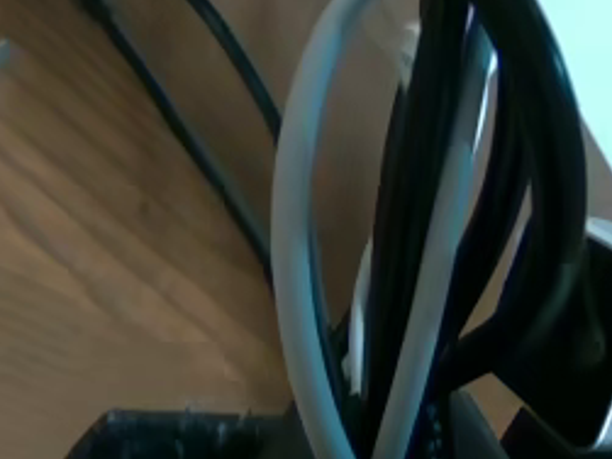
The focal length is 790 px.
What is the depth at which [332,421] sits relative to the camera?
3.11 inches

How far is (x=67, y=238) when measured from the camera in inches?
13.19

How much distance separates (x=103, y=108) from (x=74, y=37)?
32mm

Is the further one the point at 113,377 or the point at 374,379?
the point at 113,377

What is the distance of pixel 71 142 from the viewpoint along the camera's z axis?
33.1 cm

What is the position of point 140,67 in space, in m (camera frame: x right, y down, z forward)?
(-0.071, -0.070, 0.345)

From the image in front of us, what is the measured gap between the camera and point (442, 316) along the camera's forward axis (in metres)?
0.087

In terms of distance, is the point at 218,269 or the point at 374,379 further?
the point at 218,269

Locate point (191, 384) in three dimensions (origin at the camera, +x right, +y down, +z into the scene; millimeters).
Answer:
(-54, 74, 397)

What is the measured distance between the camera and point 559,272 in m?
0.090

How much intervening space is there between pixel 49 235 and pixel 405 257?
26.6cm

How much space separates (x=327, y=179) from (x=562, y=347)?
0.283 metres

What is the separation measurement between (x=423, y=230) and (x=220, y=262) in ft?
1.043

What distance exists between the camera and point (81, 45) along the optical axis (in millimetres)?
328

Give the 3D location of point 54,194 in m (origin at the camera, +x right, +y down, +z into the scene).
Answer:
(-0.099, -0.015, 0.329)

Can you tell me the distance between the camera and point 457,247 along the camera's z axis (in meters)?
0.089

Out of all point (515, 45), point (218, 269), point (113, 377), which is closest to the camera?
point (515, 45)

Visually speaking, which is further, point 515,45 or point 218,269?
point 218,269

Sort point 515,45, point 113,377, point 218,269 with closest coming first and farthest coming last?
1. point 515,45
2. point 113,377
3. point 218,269

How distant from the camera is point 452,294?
0.292 feet

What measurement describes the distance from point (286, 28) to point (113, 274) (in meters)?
0.155

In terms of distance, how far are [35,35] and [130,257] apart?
10.3 cm

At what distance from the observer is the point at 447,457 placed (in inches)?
3.05
